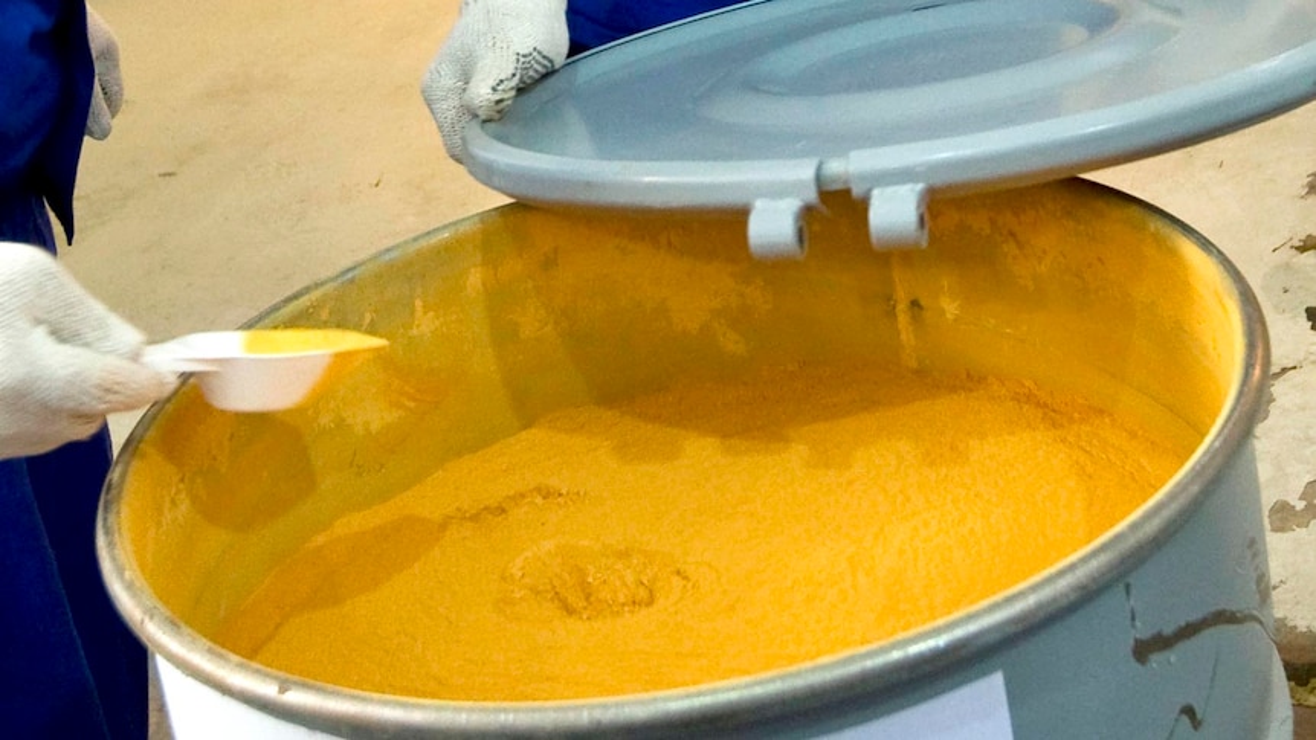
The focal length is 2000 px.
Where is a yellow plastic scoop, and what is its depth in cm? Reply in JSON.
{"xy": [258, 362], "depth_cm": 121.5}
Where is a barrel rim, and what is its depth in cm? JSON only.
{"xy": [738, 691], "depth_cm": 93.4}
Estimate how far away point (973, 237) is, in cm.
145.9
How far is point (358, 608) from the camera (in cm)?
136.7
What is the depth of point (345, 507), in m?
1.501
